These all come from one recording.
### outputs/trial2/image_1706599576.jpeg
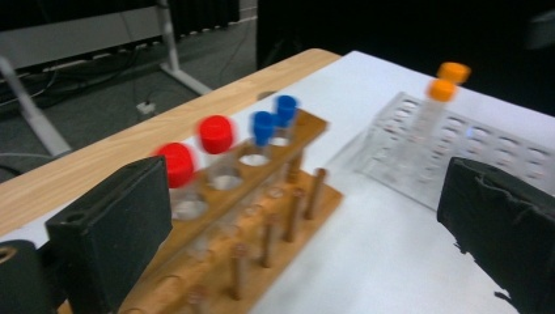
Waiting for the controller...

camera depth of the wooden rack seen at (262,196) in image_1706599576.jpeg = 27 cm
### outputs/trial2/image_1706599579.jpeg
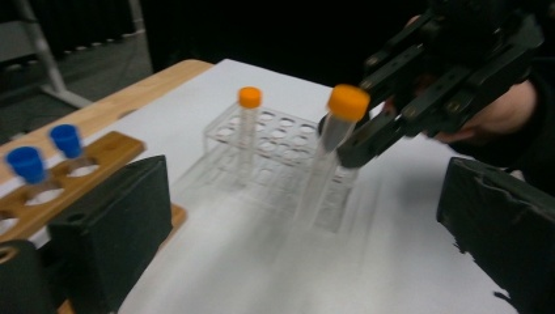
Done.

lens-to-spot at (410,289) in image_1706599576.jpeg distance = 23 cm
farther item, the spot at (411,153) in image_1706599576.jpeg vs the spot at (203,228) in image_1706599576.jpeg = the spot at (411,153) in image_1706599576.jpeg
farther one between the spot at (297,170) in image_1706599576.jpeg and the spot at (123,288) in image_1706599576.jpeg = the spot at (297,170) in image_1706599576.jpeg
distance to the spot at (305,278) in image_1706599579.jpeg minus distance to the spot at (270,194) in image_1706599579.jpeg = -7 cm
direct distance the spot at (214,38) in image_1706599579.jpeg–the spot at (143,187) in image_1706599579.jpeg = 143 cm
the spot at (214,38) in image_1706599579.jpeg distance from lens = 136 cm
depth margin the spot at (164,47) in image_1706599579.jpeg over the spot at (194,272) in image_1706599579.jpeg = 117 cm
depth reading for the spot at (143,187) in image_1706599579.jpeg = 7 cm
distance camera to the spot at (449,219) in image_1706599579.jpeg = 8 cm
